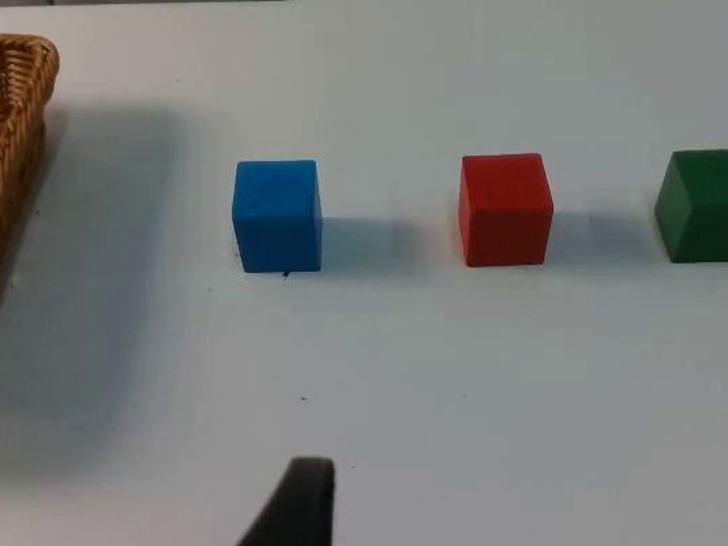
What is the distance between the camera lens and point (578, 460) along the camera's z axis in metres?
0.432

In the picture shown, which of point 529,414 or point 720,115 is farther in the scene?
point 720,115

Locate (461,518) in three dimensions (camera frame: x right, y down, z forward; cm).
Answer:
(4.9, 12.2, 41.3)

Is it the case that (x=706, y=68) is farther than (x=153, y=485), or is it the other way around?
(x=706, y=68)

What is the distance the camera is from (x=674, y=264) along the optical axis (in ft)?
1.710

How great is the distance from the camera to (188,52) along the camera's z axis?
69.8 cm

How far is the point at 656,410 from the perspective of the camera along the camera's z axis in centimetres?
45.1

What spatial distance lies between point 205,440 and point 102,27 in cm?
43.2

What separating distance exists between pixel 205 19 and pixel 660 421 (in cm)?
50.7

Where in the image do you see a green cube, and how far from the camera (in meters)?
(712,205), 0.489 meters

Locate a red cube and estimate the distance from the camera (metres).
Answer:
(505,208), 0.493 metres

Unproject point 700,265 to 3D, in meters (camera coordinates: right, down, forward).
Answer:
(0.209, -0.005, 0.519)

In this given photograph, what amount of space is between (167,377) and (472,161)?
0.227 meters

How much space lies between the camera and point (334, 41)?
2.296ft

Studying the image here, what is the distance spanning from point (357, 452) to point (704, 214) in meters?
0.247

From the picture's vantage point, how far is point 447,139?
2.001ft

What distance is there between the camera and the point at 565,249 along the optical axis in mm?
532

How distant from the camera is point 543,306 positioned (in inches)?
19.76

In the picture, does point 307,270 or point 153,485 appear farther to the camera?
point 307,270
